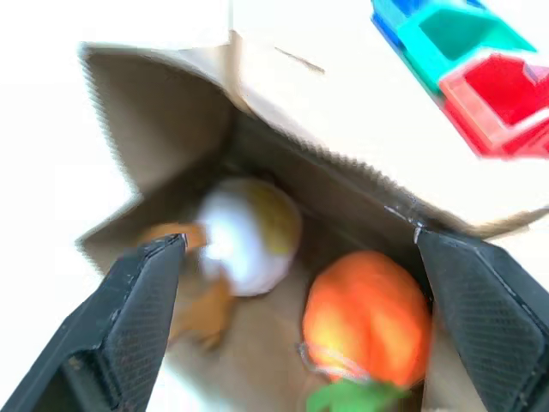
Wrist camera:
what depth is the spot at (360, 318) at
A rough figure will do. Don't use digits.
six inches
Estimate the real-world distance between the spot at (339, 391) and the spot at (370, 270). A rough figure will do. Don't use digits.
two inches
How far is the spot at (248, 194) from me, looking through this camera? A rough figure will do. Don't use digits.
seven inches
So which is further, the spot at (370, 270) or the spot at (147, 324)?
the spot at (370, 270)
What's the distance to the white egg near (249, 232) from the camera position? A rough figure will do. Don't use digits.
seven inches
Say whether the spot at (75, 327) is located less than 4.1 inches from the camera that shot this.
yes
